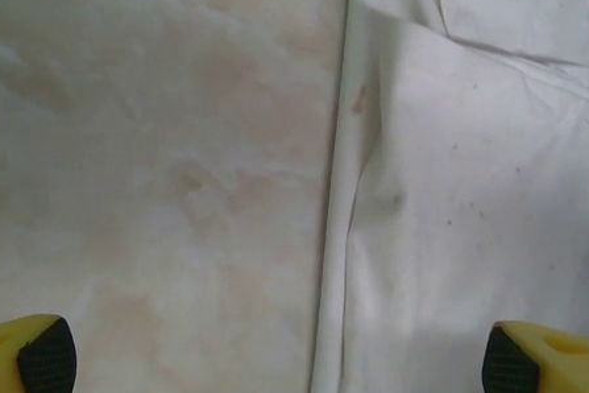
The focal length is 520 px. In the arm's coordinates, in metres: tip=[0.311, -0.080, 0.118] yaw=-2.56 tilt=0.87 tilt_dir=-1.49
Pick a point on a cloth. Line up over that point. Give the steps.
Cloth: at (481, 136)
Where the gripper would land: (132, 323)
Error right in the picture ~ 0.172 m
Error up in the picture ~ 0.092 m
Picture right, in the arm's axes = (cos(yaw), sin(yaw)) = (cos(-2.56), sin(-2.56)) = (-0.836, -0.549)
Picture up, in the arm's axes = (-sin(yaw), cos(yaw)) = (0.549, -0.836)
Move = error right * picture right + error up * picture up = 0.172 * (-0.836, -0.549) + 0.092 * (0.549, -0.836) = (-0.093, -0.171) m
Target = tip + move = (0.311, -0.080) + (-0.093, -0.171) = (0.218, -0.251) m
Distance to move = sqrt((-0.093)**2 + (-0.171)**2) = 0.195 m
Lined up before moving (within 0.02 m)? 0.195 >= 0.02, so no
